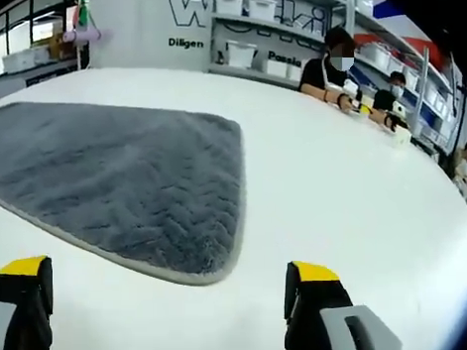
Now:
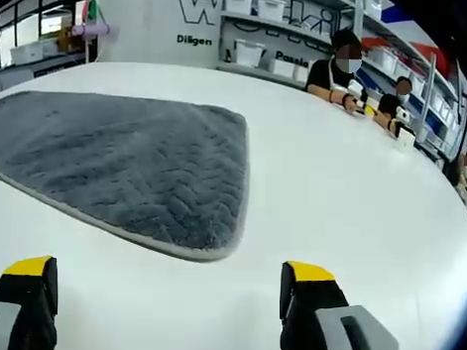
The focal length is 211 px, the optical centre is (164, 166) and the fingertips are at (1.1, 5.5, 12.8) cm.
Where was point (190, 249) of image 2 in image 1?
[187, 274]
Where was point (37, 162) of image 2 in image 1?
[28, 181]
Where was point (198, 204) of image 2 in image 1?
[194, 224]
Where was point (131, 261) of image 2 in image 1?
[129, 286]
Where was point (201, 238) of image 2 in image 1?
[197, 261]
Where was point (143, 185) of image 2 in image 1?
[136, 206]
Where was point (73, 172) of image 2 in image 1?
[65, 192]
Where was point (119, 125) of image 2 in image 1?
[111, 138]
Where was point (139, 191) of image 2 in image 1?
[132, 213]
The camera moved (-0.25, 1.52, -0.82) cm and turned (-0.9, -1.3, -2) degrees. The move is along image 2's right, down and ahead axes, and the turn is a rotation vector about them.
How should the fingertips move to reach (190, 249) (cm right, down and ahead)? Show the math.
In image 1: (187, 274)
Lens distortion: too large to triangulate
Estimated depth ~ 15.5 cm
Right of the camera ~ 2.1 cm
Down from the camera ~ 6.5 cm
Offset = (right, down, depth) - fingertips = (2.1, 6.5, 15.5) - (1.1, 5.5, 12.8) = (1.0, 1.0, 2.7) cm
Is that point where the fingertips would close? no
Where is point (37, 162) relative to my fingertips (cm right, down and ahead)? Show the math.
In image 1: (28, 181)
Lens distortion: too large to triangulate
Estimated depth ~ 23.9 cm
Right of the camera ~ -16.6 cm
Down from the camera ~ -0.6 cm
Offset = (right, down, depth) - fingertips = (-16.6, -0.6, 23.9) - (1.1, 5.5, 12.8) = (-17.7, -6.1, 11.1) cm
Is that point where the fingertips would close? no
